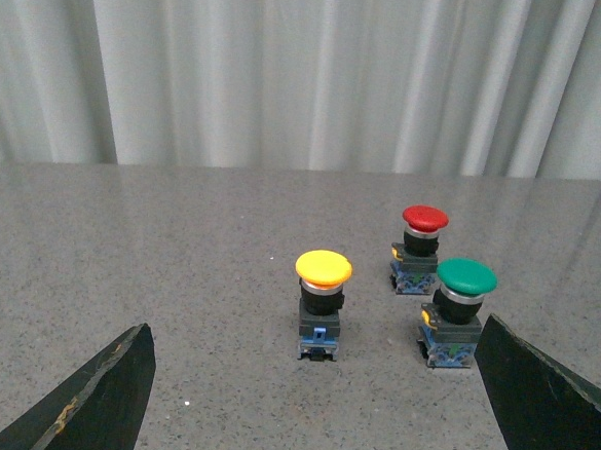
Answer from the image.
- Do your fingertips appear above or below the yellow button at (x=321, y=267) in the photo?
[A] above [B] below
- B
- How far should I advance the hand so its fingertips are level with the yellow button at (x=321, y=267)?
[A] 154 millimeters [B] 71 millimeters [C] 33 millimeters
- A
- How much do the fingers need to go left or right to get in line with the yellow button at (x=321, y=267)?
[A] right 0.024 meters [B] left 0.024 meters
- A
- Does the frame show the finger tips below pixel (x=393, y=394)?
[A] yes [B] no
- B
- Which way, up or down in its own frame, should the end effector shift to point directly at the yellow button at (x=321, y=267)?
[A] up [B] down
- B
